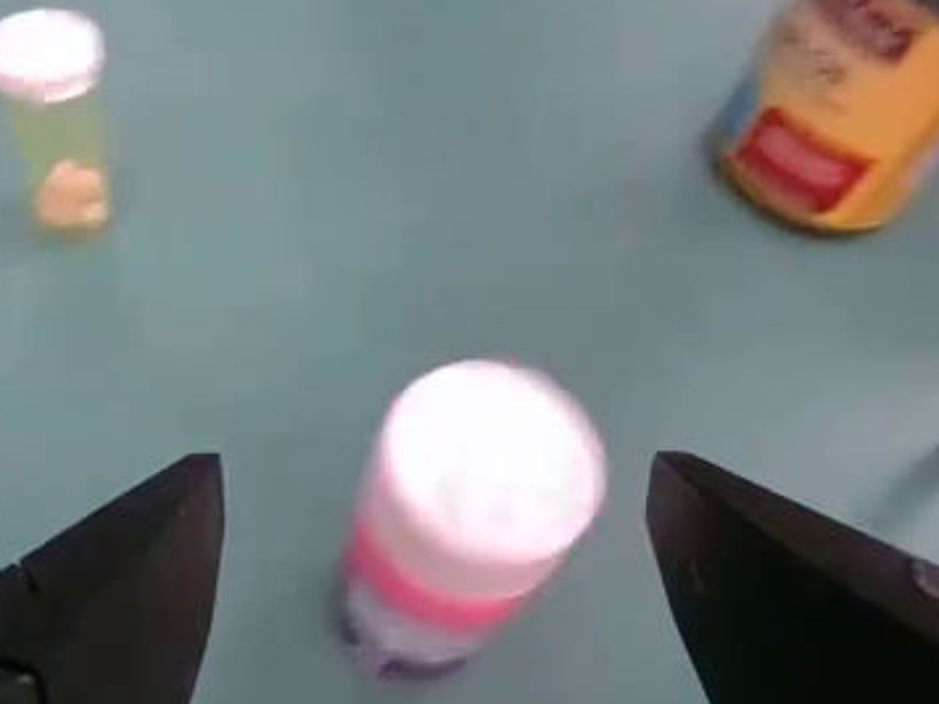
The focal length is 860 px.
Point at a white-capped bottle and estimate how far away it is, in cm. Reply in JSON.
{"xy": [460, 518], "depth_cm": 13.9}
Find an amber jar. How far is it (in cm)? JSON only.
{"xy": [911, 46], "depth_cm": 24.5}
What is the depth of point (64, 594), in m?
0.068
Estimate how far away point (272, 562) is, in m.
0.206
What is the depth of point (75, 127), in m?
0.223
